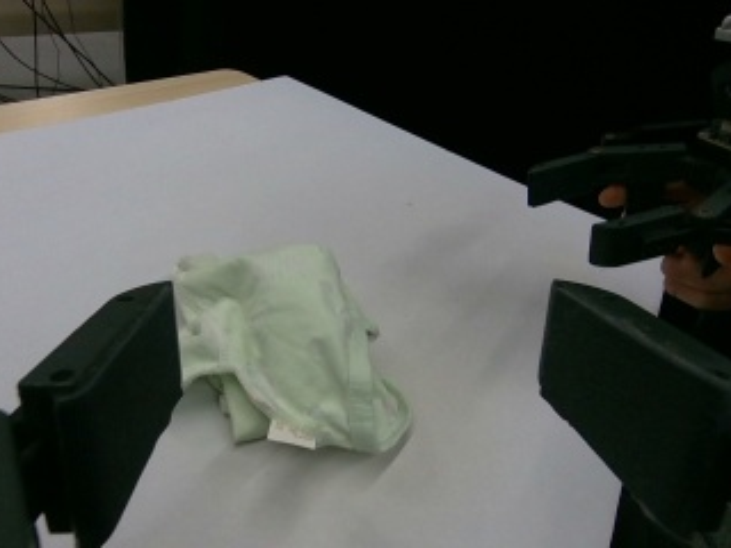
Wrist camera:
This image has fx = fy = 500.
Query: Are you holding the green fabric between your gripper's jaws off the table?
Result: No, it's on the table.
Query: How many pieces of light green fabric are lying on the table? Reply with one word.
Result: One
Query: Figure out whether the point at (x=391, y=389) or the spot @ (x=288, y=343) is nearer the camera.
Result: The spot @ (x=288, y=343).
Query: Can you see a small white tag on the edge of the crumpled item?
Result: Yes, a small white tag sticks out from its near edge.
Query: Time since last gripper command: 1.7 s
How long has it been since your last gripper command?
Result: 1.7 seconds
